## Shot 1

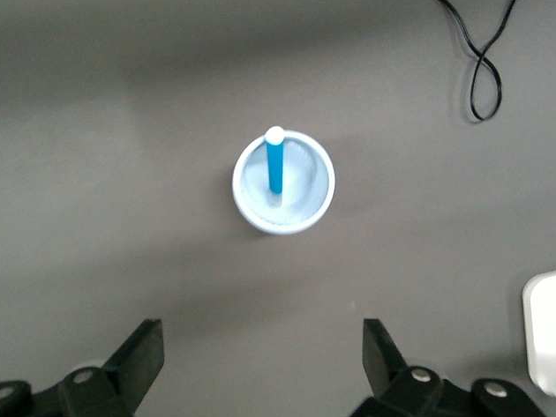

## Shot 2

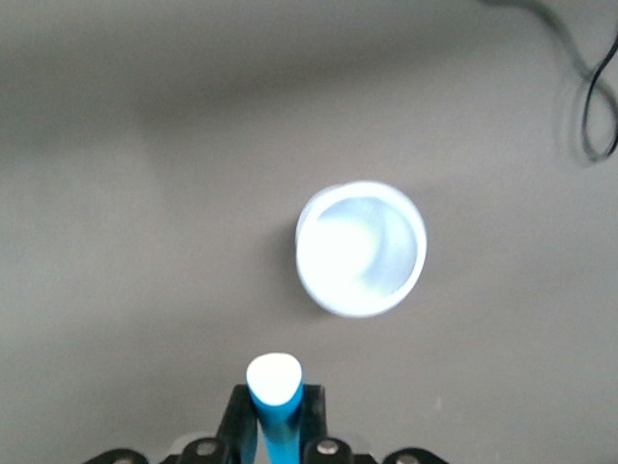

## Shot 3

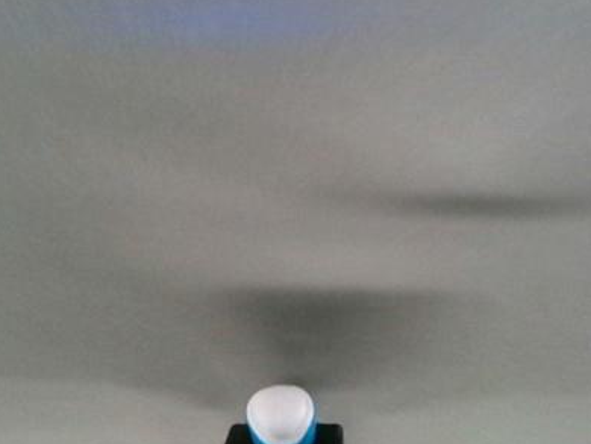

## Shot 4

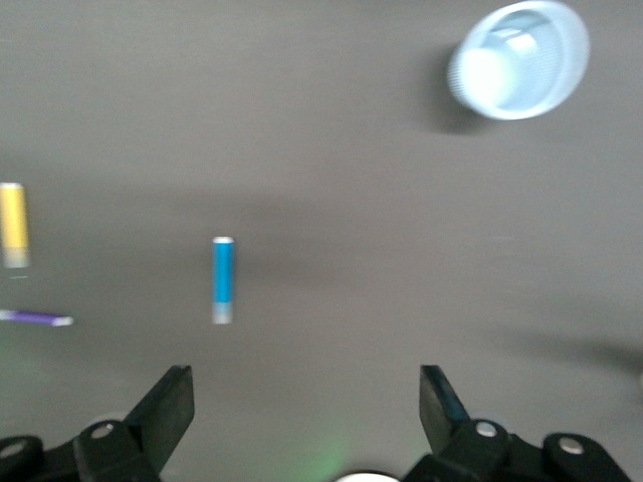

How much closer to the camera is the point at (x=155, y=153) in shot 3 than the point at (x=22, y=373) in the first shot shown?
30.9 centimetres
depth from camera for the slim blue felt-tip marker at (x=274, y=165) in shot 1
30.6 centimetres
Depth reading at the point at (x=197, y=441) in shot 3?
18.8 centimetres
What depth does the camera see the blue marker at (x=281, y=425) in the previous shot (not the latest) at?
13.4 centimetres
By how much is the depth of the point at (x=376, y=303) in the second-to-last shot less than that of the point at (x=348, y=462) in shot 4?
49.3 centimetres
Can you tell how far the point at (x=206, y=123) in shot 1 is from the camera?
38.2 centimetres
